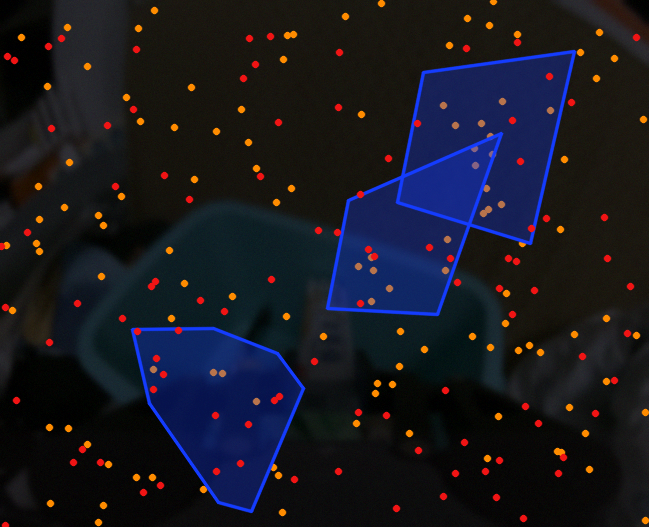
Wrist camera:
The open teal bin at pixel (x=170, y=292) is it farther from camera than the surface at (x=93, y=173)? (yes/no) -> no
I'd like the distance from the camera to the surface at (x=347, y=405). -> approx. 12.3 cm
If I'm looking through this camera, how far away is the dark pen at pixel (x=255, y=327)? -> approx. 28.6 cm
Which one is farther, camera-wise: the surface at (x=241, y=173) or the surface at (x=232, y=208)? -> the surface at (x=241, y=173)
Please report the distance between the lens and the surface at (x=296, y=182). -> approx. 30.7 cm
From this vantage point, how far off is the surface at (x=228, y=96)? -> approx. 26.8 cm
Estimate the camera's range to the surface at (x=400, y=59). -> approx. 20.0 cm
